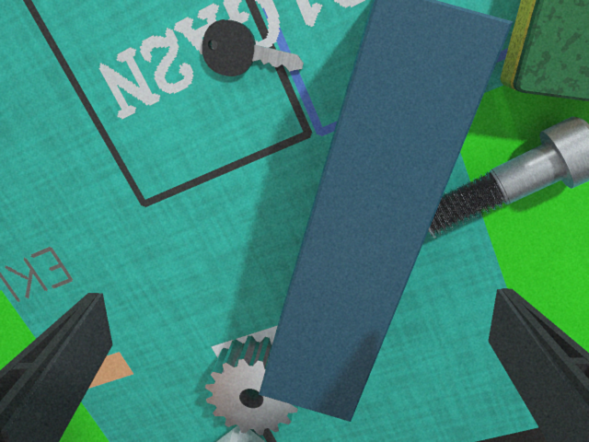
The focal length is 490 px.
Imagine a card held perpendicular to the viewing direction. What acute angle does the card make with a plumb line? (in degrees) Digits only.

67

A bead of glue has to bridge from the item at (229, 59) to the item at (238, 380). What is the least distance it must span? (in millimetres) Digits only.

129

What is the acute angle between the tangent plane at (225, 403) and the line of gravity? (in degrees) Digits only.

90

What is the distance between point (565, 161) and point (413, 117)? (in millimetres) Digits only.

73

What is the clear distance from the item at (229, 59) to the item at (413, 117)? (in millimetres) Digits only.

19

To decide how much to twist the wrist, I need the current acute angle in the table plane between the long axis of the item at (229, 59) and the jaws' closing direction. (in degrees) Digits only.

13

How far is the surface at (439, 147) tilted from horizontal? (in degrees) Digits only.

0

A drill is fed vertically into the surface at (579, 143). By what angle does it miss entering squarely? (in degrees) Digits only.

32

